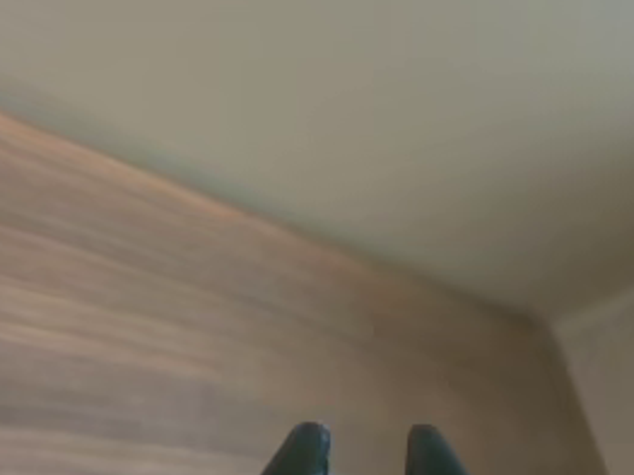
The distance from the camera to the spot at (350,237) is 81.9 cm.
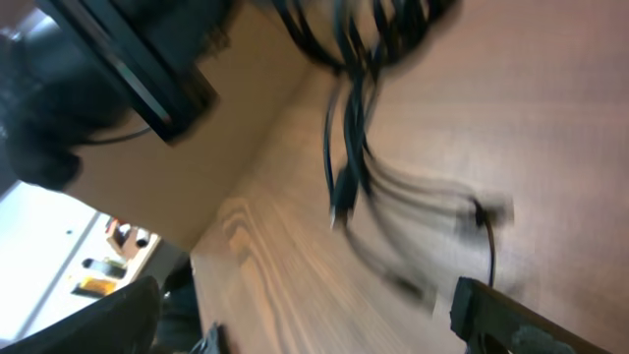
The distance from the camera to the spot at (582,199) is 24.9 cm.
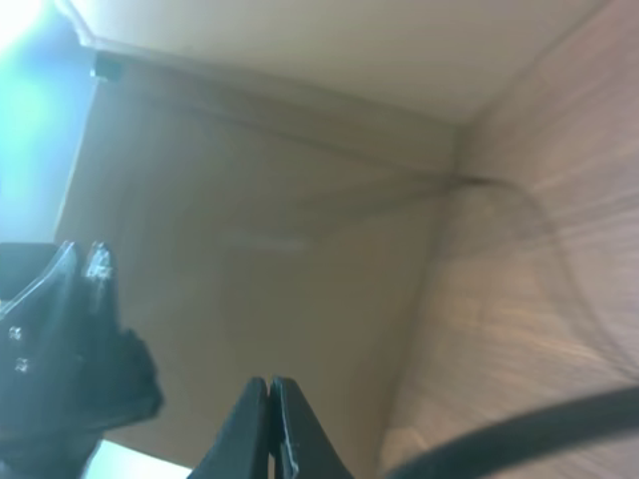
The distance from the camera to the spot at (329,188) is 85.7 cm.
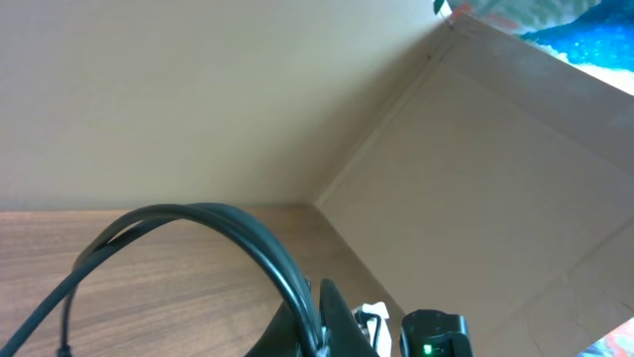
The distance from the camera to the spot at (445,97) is 96.9 cm.
